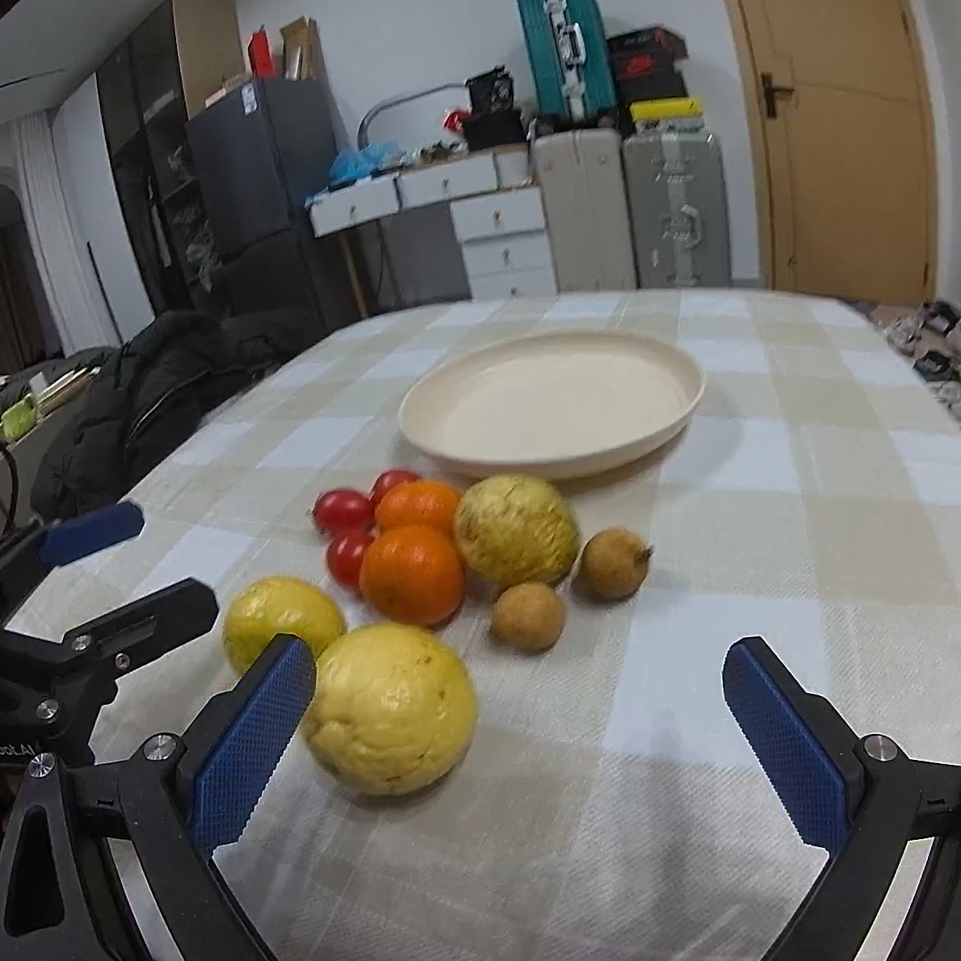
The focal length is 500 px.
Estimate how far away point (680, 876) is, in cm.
10.4
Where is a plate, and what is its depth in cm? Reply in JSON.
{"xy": [574, 404], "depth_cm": 32.4}
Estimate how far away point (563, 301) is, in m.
0.565
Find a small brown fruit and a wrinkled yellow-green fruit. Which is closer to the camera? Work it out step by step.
Small brown fruit: at (529, 615), depth: about 17.0 cm
Wrinkled yellow-green fruit: at (390, 721), depth: about 12.0 cm
Depths: 12.0 < 17.0
Answer: wrinkled yellow-green fruit
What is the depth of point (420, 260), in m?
2.244
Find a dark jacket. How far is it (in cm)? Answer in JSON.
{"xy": [148, 400], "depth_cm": 64.9}
